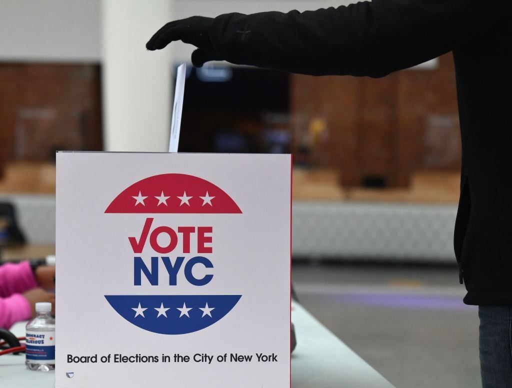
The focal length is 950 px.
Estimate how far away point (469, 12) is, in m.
1.716
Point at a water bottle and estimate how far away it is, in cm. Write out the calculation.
Pixel: (41, 339)
Edges: (39, 370), (43, 302)
Apparent span = √((43 − 39)² + (370 − 302)²) = 68 px
Physical span ≈ 14.6 cm
Depth = focal length × physical span / apparent span = 950 × 14.6 / 68 = 204.0 cm
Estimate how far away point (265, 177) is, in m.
1.811
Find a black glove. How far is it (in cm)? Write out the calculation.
Pixel: (188, 36)
Edges: (156, 31), (219, 55)
Apparent span = √((219 − 156)² + (55 − 31)²) = 67 px
Physical span ≈ 12.9 cm
Depth = focal length × physical span / apparent span = 950 × 12.9 / 67 = 182.9 cm
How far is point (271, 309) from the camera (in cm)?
181.7
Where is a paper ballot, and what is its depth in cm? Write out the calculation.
Pixel: (177, 108)
Edges: (173, 151), (182, 63)
Apparent span = √((182 − 173)² + (151 − 63)²) = 88 px
Physical span ≈ 17.8 cm
Depth = focal length × physical span / apparent span = 950 × 17.8 / 88 = 192.2 cm
